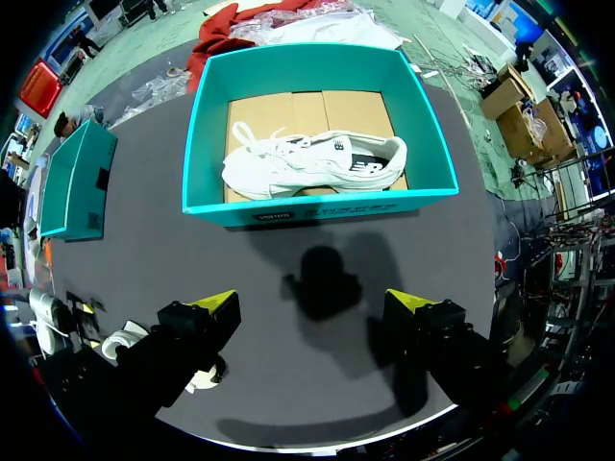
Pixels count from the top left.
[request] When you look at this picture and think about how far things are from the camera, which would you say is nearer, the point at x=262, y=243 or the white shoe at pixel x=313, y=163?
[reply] The white shoe at pixel x=313, y=163
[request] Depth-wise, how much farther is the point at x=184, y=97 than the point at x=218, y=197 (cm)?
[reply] 6.7 centimeters
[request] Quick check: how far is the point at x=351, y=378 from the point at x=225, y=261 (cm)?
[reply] 34.3 centimeters
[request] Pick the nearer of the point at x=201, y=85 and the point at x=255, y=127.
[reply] The point at x=201, y=85
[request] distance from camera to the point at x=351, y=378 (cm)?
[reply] 31.7 centimeters
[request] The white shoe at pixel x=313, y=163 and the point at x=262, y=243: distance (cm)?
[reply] 17.1 centimeters
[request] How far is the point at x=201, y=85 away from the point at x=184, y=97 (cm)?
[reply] 24.8 centimeters
